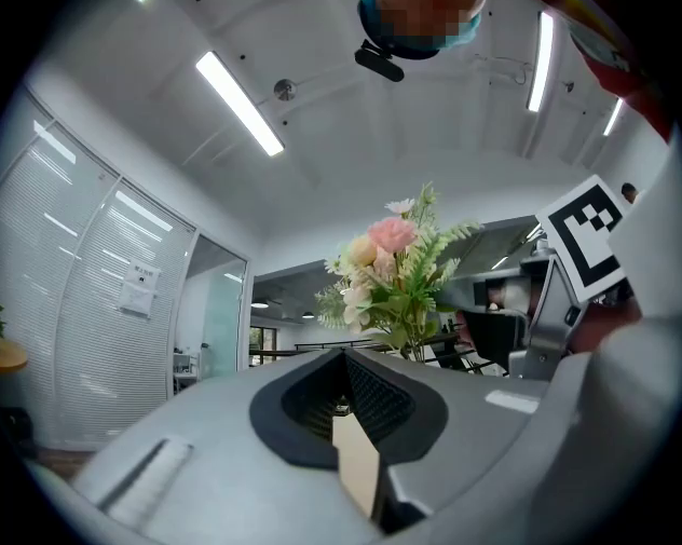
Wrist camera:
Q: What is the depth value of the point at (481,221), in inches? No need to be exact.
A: 66 in
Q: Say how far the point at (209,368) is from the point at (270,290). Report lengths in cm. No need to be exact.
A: 398 cm
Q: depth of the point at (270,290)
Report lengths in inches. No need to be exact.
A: 214 in
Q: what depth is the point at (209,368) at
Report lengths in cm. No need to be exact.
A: 158 cm
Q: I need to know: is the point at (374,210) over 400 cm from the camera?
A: nope
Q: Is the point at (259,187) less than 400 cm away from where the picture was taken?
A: yep
